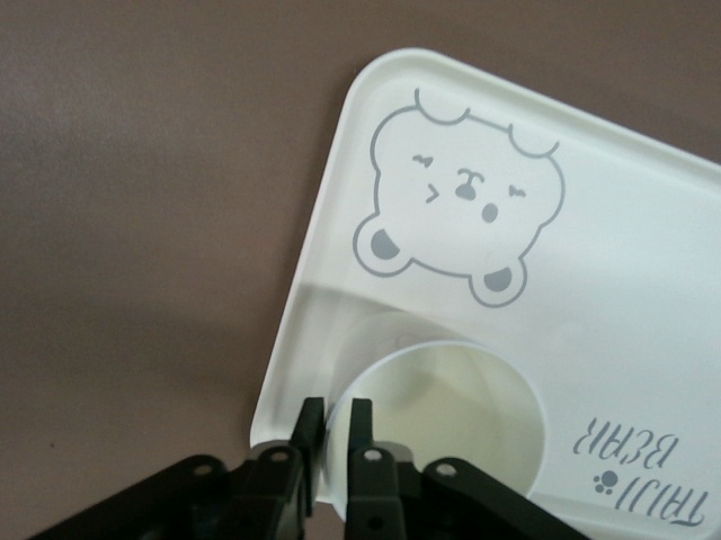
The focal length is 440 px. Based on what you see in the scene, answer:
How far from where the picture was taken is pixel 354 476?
11.2cm

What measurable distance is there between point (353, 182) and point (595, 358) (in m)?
0.17

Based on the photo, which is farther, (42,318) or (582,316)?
(582,316)

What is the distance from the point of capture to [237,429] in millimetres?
220

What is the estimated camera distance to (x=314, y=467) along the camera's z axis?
0.14 meters

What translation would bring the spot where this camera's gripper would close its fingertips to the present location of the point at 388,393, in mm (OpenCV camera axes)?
(22, -2, 57)

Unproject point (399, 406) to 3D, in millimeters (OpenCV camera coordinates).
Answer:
(18, 67, 221)

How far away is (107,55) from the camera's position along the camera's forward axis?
187 mm

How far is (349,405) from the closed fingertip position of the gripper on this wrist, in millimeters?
14

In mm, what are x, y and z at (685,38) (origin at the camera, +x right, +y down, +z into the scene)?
(165, -121, 223)

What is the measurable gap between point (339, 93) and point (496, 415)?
0.532ft

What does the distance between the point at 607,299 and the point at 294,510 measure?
203mm

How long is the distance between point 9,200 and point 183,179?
7.4cm

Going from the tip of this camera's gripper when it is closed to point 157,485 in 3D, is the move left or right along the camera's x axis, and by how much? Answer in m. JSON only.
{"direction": "left", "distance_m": 0.041}

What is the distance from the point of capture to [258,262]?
210mm

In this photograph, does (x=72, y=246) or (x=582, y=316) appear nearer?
(x=72, y=246)

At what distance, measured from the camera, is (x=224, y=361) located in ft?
0.70

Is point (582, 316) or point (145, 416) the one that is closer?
point (145, 416)

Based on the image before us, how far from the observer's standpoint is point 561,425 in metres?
0.24

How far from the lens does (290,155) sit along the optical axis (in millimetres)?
204

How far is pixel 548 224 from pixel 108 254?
0.704ft

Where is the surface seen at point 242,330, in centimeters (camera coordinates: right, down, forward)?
(-5.9, 2.7, 21.3)

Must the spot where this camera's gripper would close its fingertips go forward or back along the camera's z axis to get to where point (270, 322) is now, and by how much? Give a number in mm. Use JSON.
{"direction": "forward", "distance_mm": 50}

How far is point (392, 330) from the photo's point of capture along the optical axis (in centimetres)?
20.2

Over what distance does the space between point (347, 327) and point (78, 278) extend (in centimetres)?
12.7
